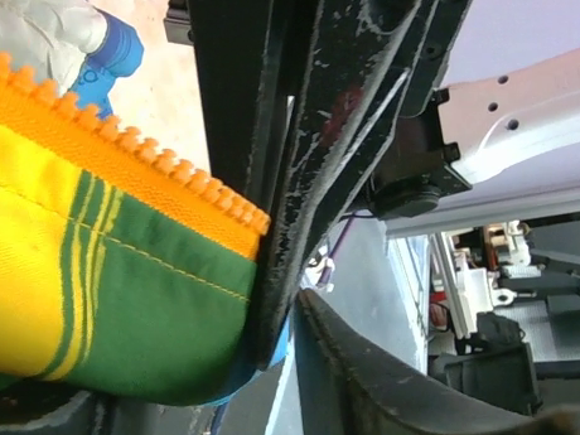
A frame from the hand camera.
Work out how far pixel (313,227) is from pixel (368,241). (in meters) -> approx. 0.619 meters
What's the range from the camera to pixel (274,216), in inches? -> approx. 4.3 inches
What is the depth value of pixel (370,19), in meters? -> approx. 0.095 meters
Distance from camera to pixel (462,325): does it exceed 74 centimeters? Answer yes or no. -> yes
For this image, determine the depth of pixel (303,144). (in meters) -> approx. 0.103 meters
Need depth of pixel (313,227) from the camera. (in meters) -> approx. 0.137 meters
